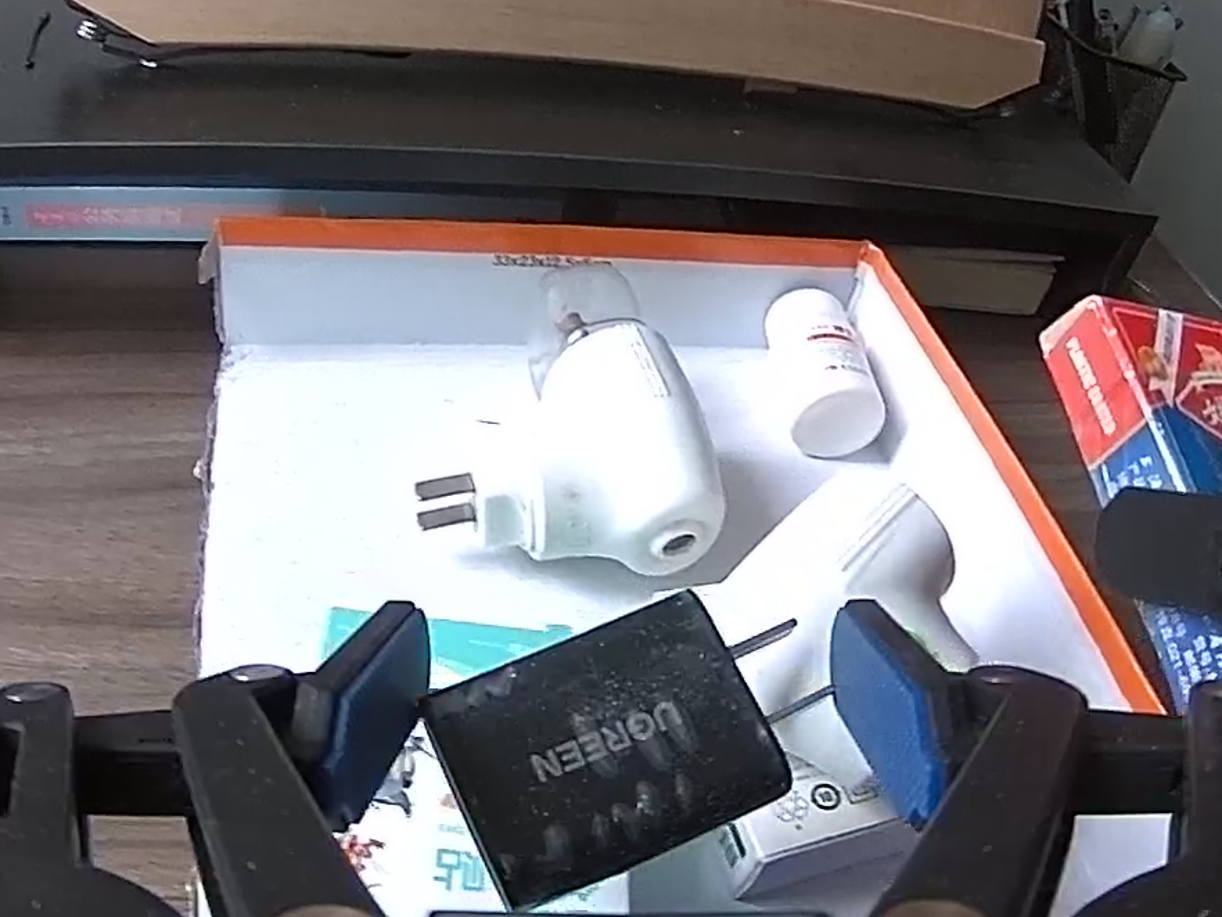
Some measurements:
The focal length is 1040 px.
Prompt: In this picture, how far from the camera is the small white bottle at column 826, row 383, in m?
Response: 0.33 m

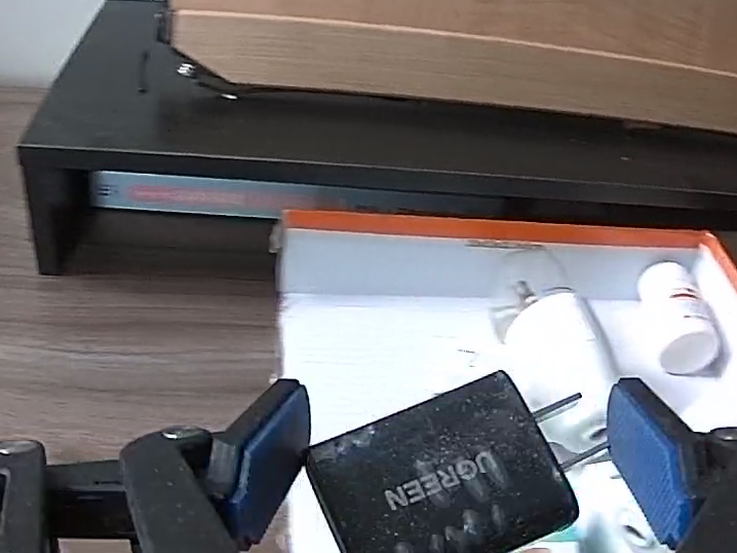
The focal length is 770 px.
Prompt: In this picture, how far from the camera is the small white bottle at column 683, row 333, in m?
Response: 0.36 m

